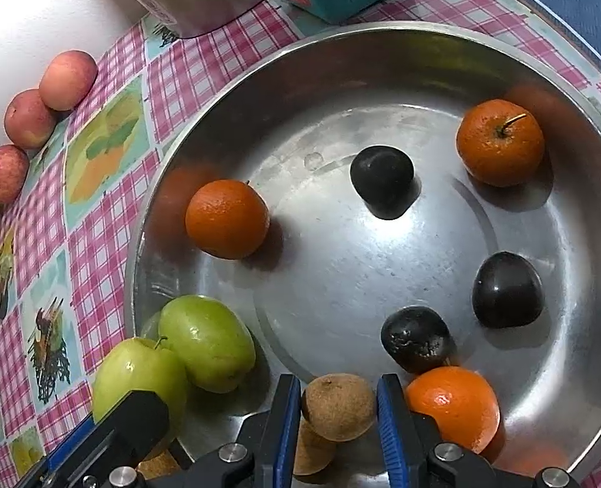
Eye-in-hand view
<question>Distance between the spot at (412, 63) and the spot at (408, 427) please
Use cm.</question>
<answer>about 15.7 centimetres</answer>
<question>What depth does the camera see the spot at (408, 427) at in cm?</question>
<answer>about 8.4 centimetres</answer>
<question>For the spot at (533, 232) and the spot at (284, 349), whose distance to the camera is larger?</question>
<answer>the spot at (284, 349)</answer>
